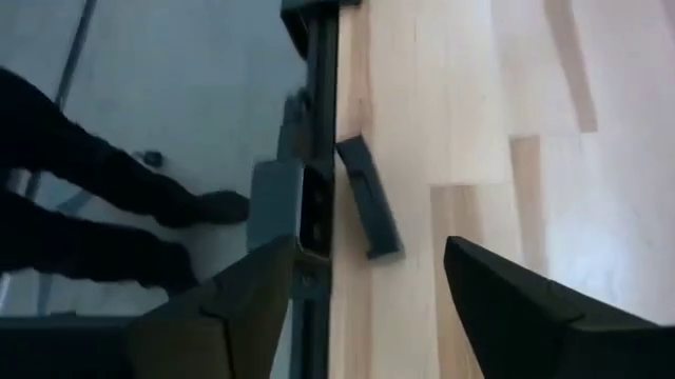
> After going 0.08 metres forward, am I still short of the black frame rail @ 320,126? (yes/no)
yes
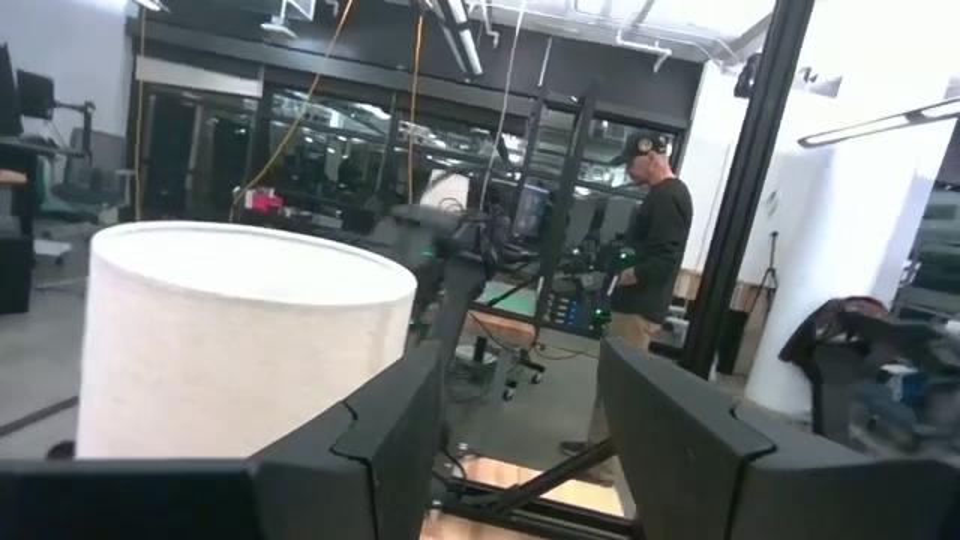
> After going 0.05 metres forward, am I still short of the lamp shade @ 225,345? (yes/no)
yes
